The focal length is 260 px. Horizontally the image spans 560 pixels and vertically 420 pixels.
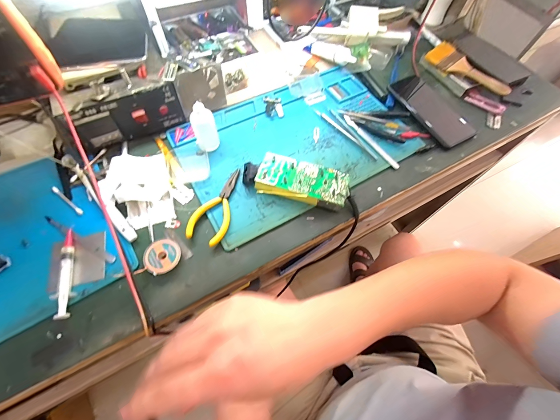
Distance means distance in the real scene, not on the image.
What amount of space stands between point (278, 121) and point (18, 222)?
41.3 cm

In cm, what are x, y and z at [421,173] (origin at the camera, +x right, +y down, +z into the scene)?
(23.0, -6.0, 42.7)

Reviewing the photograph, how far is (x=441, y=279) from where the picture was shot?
28.6 cm

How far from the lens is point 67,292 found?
1.047 feet

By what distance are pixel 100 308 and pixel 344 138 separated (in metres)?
0.43

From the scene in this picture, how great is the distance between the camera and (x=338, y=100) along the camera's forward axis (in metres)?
0.50

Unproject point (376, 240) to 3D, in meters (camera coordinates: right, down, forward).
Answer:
(0.444, 0.139, 1.205)

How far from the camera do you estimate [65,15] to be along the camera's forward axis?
419mm

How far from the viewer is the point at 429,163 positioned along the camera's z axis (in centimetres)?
44.1

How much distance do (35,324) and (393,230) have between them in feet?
3.84

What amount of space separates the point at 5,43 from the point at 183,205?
23.7 centimetres

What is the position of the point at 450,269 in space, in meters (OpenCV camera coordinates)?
(0.187, 0.066, 0.288)

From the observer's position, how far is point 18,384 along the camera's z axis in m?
0.28

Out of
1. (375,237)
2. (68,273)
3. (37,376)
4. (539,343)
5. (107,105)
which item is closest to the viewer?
(539,343)

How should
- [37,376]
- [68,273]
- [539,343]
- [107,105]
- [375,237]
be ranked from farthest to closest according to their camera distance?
[375,237] > [107,105] > [68,273] > [37,376] > [539,343]

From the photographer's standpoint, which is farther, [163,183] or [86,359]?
[163,183]

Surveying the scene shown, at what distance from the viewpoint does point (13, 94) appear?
0.928 ft

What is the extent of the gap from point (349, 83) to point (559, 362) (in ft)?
1.62

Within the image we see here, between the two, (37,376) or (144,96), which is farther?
(144,96)

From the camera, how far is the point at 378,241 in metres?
1.20

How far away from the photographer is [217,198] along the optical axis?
0.39m

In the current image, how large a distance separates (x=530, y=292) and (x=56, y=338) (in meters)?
0.51

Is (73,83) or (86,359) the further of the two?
(73,83)
